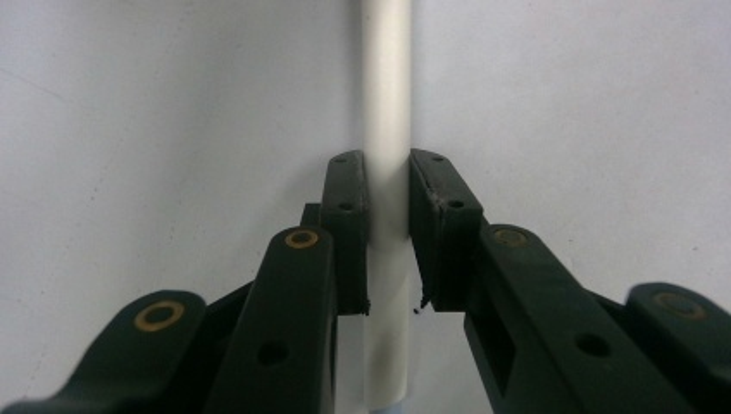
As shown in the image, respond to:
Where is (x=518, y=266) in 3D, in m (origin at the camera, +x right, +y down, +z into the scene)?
(0.028, 0.011, 0.068)

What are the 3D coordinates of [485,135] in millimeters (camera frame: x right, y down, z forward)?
(34, -21, 108)

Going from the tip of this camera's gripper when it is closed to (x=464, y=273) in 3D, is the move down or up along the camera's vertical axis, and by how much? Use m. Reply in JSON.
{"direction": "down", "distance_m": 0.019}

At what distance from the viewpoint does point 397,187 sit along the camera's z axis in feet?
0.311

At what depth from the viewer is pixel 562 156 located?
110 millimetres

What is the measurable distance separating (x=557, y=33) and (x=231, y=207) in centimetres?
10.4

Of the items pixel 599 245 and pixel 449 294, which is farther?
pixel 599 245

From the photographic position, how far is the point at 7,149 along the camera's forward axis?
0.102 metres

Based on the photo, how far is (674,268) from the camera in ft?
0.387

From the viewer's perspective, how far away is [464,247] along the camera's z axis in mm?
79

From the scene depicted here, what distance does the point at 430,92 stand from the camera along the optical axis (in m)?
0.105

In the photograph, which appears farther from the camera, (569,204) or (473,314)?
(569,204)

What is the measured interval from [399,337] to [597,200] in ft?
0.237

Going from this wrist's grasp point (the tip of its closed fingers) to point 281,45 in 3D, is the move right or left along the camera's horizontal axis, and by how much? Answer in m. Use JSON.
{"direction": "left", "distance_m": 0.027}

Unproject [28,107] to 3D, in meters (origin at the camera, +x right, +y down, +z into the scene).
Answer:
(-0.091, -0.027, 0.100)

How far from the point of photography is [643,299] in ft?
0.204

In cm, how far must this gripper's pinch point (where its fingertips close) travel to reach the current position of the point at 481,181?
3.0

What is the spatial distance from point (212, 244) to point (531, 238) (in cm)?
8.5

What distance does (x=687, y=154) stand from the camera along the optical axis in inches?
4.40

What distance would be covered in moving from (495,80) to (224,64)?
2.95 inches

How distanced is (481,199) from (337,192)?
0.164 ft

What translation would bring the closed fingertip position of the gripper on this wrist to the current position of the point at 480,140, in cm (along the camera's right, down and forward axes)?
(2.8, -1.5, 0.0)

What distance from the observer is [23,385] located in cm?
11.3

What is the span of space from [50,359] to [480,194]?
0.454 ft

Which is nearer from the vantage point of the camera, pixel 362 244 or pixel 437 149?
pixel 362 244
